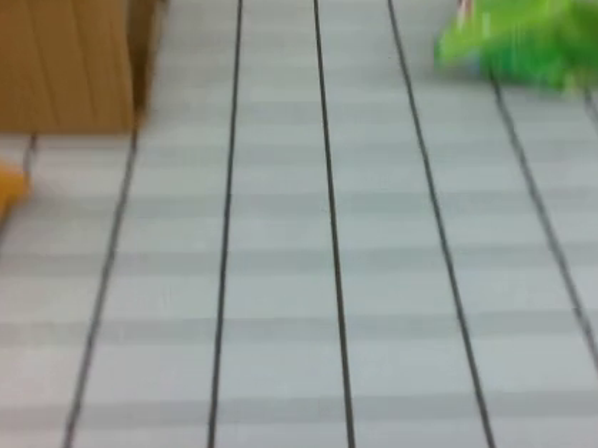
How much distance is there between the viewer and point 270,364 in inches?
12.58

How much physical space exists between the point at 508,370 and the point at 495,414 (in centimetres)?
2.2

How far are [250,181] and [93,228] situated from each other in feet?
0.24

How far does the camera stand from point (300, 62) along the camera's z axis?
496 millimetres

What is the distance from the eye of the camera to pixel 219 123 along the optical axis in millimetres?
446

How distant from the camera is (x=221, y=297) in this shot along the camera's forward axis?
1.138ft

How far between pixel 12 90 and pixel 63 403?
170 mm

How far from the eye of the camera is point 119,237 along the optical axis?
0.38 m

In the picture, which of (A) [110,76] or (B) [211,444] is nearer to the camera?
(B) [211,444]

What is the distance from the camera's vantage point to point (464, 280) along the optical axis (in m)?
0.36

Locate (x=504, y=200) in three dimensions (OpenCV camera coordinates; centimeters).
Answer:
(9.5, -1.1, 39.8)

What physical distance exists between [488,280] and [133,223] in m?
0.15

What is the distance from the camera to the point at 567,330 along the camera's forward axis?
1.097ft

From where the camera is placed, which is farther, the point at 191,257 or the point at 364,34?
the point at 364,34

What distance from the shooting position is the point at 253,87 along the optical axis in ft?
1.55

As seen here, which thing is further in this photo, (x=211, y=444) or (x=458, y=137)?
(x=458, y=137)

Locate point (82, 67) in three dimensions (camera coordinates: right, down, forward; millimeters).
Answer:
(-98, -71, 403)

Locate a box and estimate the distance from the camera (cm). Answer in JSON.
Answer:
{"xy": [14, 26], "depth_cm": 38.7}
